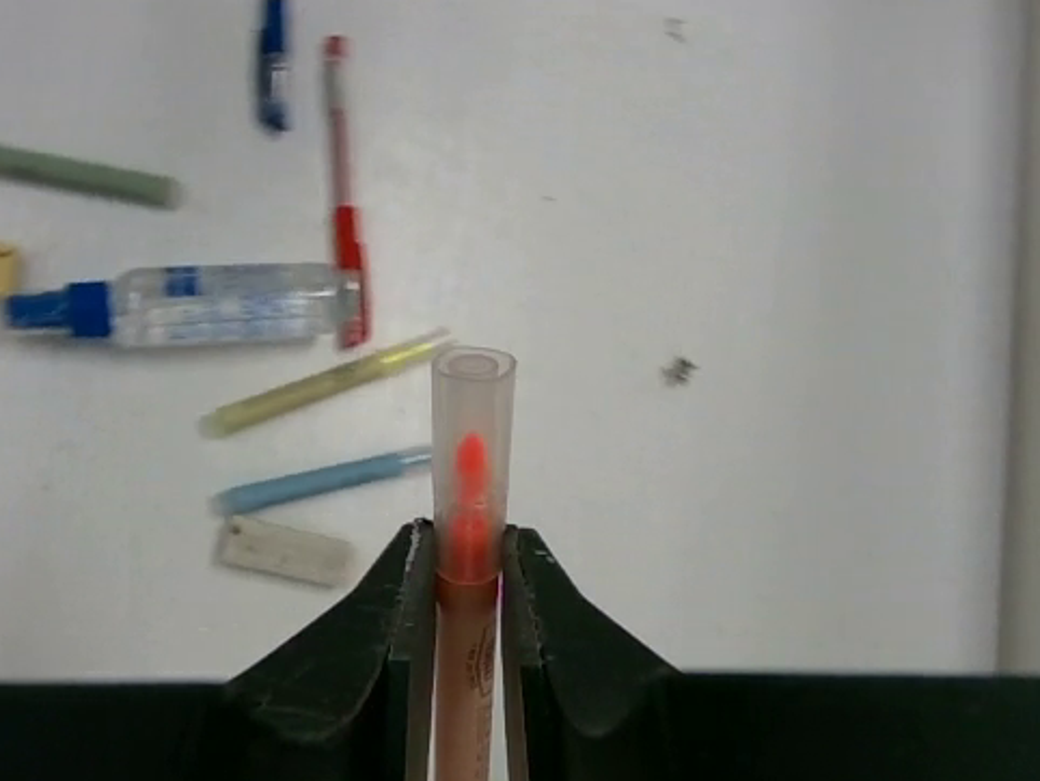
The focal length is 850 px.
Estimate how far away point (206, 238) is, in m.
0.373
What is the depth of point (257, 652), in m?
0.364
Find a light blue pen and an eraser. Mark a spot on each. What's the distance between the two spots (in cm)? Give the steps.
Light blue pen: pixel (242, 499), depth ~ 36.3 cm
Eraser: pixel (255, 546), depth ~ 35.9 cm
Gap across the image ~ 2.1 cm
Depth gap = 36.3 - 35.9 = 0.4 cm
Distance = sqrt(gap across the image**2 + depth gap**2) = sqrt(2.1**2 + 0.4**2) = 2.1 cm
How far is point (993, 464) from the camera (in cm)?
53.9
